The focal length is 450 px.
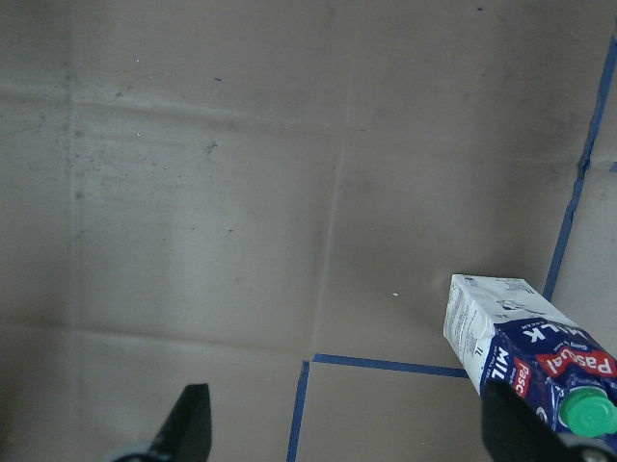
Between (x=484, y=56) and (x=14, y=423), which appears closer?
(x=484, y=56)

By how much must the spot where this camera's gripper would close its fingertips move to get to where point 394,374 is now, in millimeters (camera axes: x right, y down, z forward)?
(78, 96, 318)

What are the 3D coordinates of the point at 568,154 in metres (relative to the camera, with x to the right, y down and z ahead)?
(0.243, -0.072, 0.422)

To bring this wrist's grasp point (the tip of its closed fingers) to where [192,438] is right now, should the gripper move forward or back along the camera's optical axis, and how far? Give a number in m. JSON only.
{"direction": "back", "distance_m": 0.035}

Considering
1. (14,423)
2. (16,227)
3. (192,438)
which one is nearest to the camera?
(192,438)

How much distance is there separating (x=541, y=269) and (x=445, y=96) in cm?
19.8

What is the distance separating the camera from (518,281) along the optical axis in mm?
443

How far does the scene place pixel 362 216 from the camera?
1.429ft

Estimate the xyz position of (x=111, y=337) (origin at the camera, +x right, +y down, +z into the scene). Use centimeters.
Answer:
(-20.7, 11.1, 46.6)

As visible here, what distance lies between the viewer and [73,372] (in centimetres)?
47.7

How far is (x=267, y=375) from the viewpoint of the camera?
0.478 m

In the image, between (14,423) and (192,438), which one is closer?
(192,438)

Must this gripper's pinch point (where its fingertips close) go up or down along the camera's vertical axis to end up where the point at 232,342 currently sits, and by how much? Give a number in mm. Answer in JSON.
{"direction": "down", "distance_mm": 59}

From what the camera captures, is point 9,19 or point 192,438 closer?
point 192,438

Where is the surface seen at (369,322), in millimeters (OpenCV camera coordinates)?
(61, 95, 463)

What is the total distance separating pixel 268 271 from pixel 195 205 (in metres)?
0.097

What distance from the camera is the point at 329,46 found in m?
0.397

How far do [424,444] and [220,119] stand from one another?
1.347ft

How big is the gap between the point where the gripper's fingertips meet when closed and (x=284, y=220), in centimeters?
28.6

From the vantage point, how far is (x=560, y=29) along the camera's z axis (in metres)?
0.395

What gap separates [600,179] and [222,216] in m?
0.365

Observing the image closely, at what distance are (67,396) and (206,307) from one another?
18.8 cm

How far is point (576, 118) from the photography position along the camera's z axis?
414 millimetres

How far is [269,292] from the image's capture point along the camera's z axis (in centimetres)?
45.5

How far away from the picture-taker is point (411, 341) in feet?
1.538

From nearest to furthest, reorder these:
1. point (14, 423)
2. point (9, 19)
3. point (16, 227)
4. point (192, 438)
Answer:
point (192, 438)
point (9, 19)
point (16, 227)
point (14, 423)

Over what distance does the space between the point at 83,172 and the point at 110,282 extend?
111 mm
